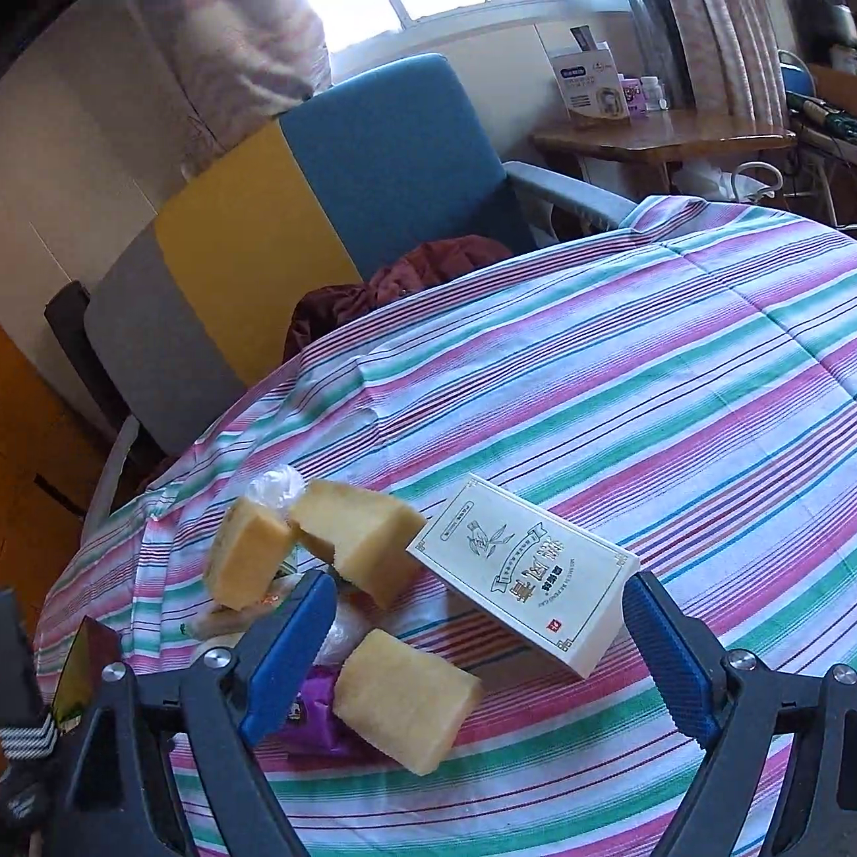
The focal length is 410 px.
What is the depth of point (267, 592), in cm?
21.3
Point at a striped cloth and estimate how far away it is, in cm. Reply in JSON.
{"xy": [731, 391], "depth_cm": 23.2}
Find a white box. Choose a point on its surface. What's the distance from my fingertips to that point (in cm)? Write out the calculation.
Where the fingertips would meet: at (481, 571), depth: about 12.9 cm
White box: at (533, 569), depth: about 16.3 cm
Forward = object depth - fingertip depth = 16.3 - 12.9 = 3.4 cm
Right of the fingertips: about 2.2 cm
Down from the fingertips: about 0.9 cm
Distance = sqrt(forward^2 + right^2 + down^2) = sqrt(3.4^2 + 2.2^2 + 0.9^2) = 4.1 cm
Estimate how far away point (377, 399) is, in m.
0.344
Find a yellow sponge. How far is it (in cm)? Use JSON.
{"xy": [405, 701], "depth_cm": 15.7}
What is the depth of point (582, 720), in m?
0.158
